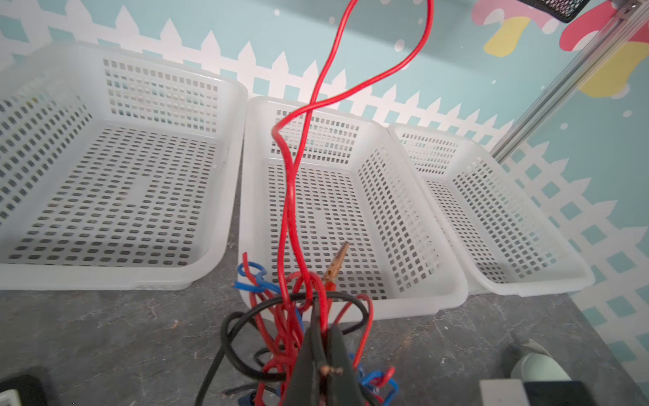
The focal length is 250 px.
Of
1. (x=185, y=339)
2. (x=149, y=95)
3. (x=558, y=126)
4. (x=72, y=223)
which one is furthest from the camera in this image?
(x=558, y=126)

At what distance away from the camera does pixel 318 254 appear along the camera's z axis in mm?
380

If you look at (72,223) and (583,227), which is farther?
(583,227)

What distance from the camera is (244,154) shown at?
0.313m

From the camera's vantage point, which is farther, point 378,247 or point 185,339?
point 378,247

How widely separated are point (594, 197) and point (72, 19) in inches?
38.79

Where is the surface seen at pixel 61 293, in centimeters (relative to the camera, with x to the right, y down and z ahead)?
(-27.4, 8.8, 25.4)

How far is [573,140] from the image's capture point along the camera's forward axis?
0.565 metres

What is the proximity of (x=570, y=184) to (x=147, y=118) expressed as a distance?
87.5 cm

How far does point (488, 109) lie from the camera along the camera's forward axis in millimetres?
610

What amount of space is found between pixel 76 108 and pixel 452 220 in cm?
68.8

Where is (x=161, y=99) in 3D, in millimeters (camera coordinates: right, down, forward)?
(-273, -163, 408)

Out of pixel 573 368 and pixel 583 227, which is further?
pixel 583 227

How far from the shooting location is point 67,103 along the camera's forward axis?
343mm

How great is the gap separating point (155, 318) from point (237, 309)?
8.5 cm

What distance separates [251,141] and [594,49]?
2.381 ft

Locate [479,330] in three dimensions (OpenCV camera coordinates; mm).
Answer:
(240, 185, 392)

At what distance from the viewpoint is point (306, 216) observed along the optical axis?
41.4 centimetres

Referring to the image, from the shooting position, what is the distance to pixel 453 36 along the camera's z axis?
1.563 feet

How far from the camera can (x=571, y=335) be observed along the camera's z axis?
0.448 metres

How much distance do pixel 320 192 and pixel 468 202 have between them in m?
0.363

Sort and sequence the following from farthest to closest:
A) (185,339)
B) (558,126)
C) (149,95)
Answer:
(558,126) → (149,95) → (185,339)

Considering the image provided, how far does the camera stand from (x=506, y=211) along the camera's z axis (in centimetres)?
51.6
